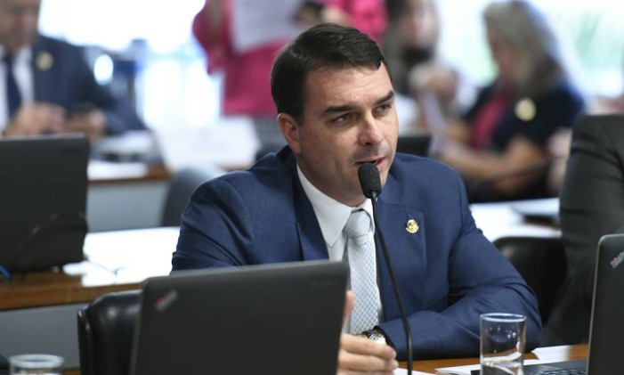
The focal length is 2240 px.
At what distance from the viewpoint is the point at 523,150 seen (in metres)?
10.6

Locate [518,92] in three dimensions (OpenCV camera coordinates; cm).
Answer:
(97, -45, 1050)

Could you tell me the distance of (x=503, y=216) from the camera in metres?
7.12

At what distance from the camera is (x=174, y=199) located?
700 centimetres

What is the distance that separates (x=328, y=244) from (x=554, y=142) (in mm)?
6157

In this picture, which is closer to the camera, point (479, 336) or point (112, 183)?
point (479, 336)

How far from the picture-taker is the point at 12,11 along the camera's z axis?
953 cm

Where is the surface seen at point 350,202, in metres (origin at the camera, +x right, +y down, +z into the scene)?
(0.07, 0.03, 4.39)

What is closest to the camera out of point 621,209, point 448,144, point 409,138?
point 621,209

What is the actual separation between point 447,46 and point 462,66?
0.28 m

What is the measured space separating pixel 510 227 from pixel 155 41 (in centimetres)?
770

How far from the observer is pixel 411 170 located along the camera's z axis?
4.67 meters

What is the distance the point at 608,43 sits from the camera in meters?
15.0

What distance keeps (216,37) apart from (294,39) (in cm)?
613

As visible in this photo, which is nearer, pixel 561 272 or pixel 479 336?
pixel 479 336

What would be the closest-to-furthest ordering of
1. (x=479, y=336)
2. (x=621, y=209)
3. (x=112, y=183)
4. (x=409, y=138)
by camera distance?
(x=479, y=336) < (x=621, y=209) < (x=409, y=138) < (x=112, y=183)

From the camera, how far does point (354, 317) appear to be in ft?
14.0

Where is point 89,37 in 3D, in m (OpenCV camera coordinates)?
(-1.37, -0.92, 13.77)

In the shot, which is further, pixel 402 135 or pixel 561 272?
pixel 402 135

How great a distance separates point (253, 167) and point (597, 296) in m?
1.42

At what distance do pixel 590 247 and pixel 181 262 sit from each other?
1569mm

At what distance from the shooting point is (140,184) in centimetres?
905

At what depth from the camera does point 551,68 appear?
10.4 m
